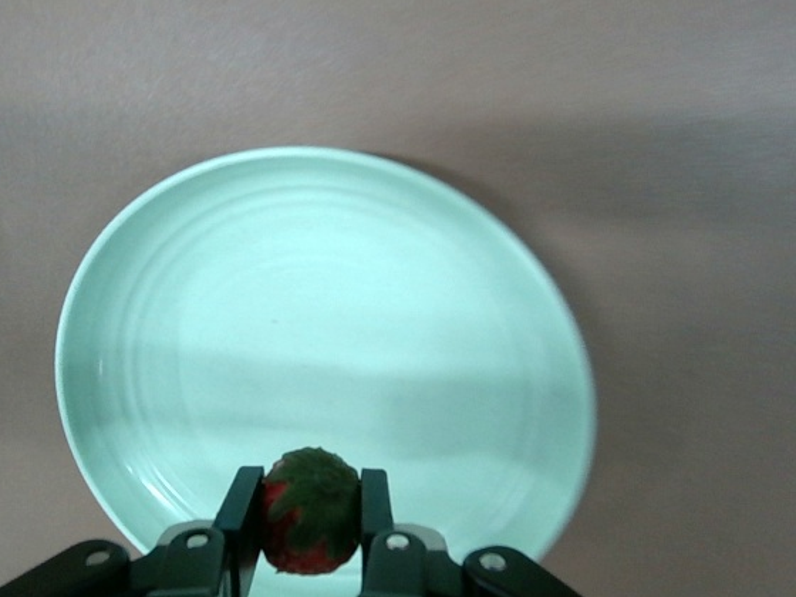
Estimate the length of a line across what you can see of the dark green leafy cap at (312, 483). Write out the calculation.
True size ~ 2.7 cm
Edge pixels: (312, 448), (312, 546)
Size in the image = 546 - 448 = 98 px
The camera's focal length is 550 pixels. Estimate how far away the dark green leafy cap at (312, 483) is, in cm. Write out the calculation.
Distance from the camera = focal length * true size / size in the image = 550 * 2.7 / 98 = 15.2 cm
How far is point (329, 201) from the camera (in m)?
0.190
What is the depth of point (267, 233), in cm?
20.0
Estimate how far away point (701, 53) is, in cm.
16.8
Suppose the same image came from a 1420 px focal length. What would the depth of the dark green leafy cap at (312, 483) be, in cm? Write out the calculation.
Distance from the camera = focal length * true size / size in the image = 1420 * 2.7 / 98 = 39.1 cm
